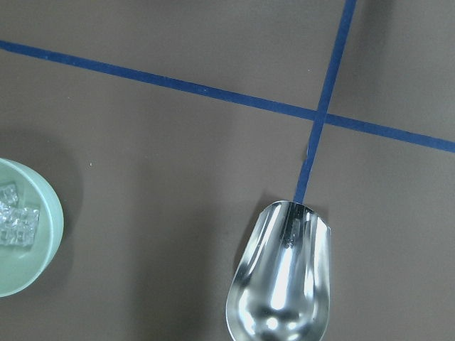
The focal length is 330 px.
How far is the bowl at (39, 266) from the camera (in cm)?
31.6
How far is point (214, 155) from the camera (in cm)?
33.8
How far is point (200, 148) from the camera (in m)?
0.339
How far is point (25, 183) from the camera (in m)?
0.346
